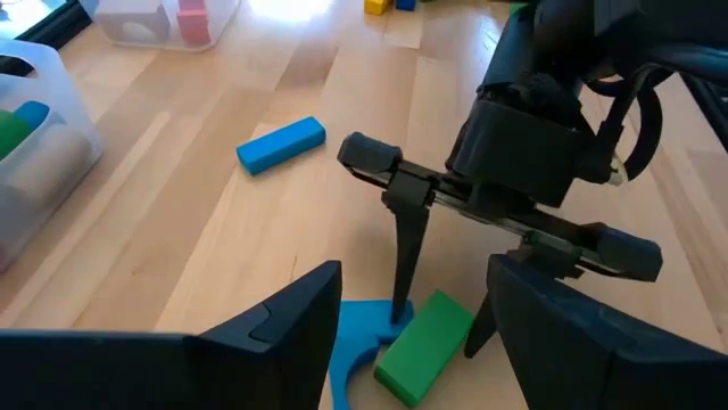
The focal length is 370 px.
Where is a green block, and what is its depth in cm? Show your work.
Position in the image: (415, 359)
Opposite edges: (403, 333), (445, 363)
Size in pixels = √((445 - 403)² + (363 - 333)²) = 52 px
Actual size ≈ 2.9 cm
Distance from the camera = focal length · actual size / size in pixels = 370 · 2.9 / 52 = 20.6 cm
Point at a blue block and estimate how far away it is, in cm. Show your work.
Position in the image: (287, 142)
Opposite edges: (241, 163), (322, 126)
Size in pixels = √((322 - 241)² + (163 - 126)²) = 89 px
Actual size ≈ 7.7 cm
Distance from the camera = focal length · actual size / size in pixels = 370 · 7.7 / 89 = 32.0 cm
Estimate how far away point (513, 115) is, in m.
0.160
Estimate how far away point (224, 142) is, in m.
0.329
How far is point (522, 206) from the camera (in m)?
0.200
